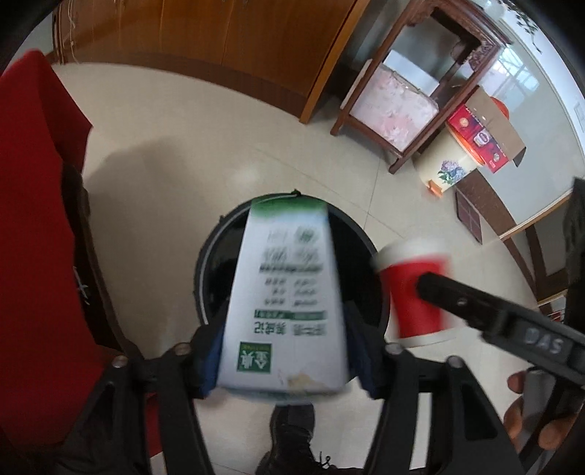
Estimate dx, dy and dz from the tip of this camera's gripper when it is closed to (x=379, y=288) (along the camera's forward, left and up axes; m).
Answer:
(0.149, -0.127, -0.018)

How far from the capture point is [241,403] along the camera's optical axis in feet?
1.20

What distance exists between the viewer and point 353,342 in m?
0.08

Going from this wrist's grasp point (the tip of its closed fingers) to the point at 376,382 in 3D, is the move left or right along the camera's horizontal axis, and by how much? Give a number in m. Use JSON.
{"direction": "right", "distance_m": 0.030}

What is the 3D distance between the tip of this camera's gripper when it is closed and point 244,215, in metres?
0.15

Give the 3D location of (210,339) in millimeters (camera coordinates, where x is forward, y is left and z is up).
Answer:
(77, 29, -35)

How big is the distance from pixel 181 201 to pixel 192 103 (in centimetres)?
45.3

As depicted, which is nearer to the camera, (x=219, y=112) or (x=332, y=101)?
(x=219, y=112)

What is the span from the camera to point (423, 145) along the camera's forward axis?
0.87 m

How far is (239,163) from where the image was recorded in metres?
0.59

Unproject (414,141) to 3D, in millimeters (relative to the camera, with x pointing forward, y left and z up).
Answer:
(634, -464, 385)

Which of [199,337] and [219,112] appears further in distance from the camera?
[219,112]

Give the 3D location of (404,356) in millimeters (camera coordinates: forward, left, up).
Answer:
(65, -42, -38)

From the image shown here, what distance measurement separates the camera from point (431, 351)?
0.54 meters

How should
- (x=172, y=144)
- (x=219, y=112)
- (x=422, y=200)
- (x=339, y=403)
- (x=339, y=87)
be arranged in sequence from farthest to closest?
(x=339, y=87), (x=422, y=200), (x=219, y=112), (x=172, y=144), (x=339, y=403)

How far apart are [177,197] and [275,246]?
18.80 inches

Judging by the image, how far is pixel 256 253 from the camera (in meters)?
0.11

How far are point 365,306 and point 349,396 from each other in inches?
11.65

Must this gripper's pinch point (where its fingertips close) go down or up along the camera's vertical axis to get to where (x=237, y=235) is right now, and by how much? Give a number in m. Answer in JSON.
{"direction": "up", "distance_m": 0.051}

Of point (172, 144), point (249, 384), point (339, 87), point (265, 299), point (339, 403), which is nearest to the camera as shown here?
point (249, 384)

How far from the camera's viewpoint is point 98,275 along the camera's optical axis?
0.992 ft

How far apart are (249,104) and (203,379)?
89.2cm

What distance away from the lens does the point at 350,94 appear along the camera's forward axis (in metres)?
0.62

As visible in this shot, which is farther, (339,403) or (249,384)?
(339,403)

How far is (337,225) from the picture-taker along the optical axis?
0.31 m

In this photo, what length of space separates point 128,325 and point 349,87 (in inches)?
49.93

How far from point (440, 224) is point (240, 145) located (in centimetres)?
83.7
